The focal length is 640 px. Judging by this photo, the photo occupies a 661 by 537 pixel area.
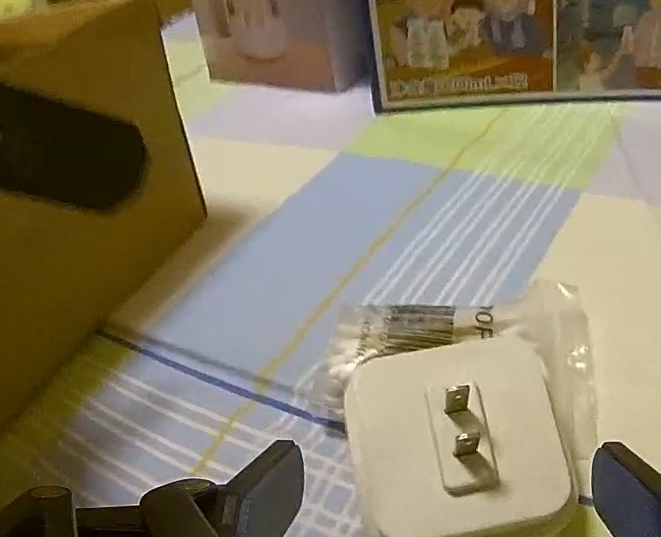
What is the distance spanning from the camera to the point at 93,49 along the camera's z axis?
0.26 m

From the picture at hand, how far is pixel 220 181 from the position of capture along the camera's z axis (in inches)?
15.25

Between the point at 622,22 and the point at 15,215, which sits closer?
the point at 15,215

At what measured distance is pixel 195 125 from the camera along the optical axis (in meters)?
0.46

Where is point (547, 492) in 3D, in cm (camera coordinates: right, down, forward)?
(5.7, 6.1, 16.2)

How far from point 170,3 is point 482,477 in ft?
3.67

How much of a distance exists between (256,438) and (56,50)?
175mm

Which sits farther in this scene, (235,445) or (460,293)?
(460,293)

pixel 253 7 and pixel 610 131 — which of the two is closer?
pixel 610 131

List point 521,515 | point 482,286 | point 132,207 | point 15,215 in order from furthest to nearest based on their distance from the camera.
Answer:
point 132,207 → point 482,286 → point 15,215 → point 521,515

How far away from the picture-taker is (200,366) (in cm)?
26.7

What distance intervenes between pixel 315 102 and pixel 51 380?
10.51 inches

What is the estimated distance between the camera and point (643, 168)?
322 mm

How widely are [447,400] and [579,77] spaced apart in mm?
293

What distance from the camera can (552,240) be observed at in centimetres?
28.9

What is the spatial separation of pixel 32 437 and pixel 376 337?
0.509ft

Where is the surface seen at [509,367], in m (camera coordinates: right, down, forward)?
(0.051, 0.028, 0.181)

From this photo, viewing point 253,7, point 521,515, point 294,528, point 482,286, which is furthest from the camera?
point 253,7

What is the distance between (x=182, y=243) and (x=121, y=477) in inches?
5.72

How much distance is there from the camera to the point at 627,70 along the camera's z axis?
0.37 m

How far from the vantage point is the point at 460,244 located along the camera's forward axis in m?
0.30

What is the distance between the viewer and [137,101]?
292mm

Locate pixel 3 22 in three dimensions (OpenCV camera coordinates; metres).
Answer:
(-0.205, -0.148, 0.344)
